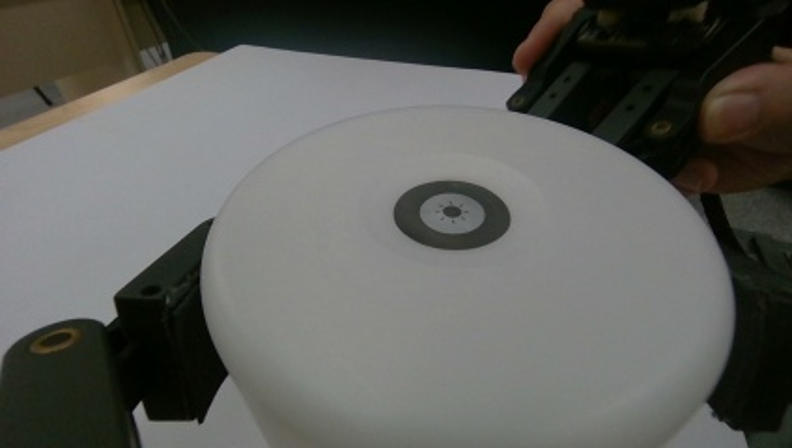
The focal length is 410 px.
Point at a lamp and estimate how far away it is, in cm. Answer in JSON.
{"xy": [467, 280], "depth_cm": 6.1}
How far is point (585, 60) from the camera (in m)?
0.16
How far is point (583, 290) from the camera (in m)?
0.06
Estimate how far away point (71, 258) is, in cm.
23.3
